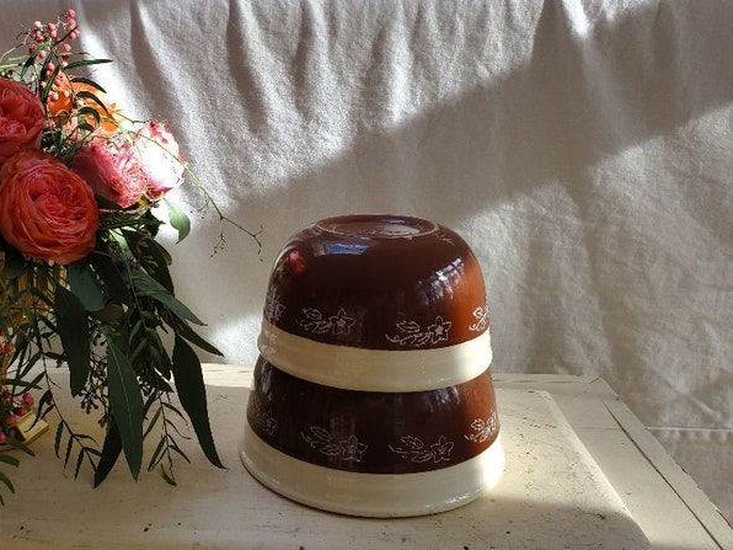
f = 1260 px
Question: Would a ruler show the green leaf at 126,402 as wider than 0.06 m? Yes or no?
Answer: no

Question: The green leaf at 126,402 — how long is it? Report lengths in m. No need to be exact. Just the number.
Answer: 0.11

